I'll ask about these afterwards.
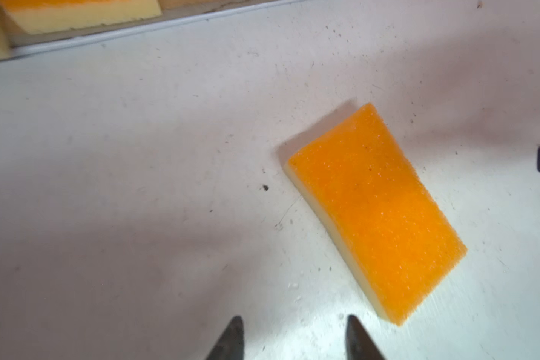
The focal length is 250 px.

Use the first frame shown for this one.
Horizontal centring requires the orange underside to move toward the left.
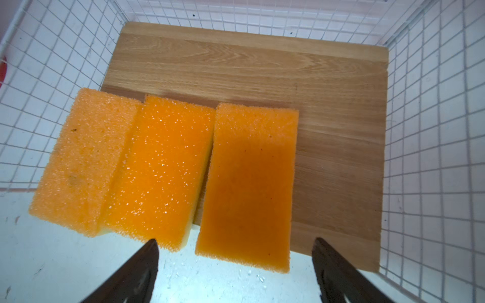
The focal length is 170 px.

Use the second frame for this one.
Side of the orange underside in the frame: left.
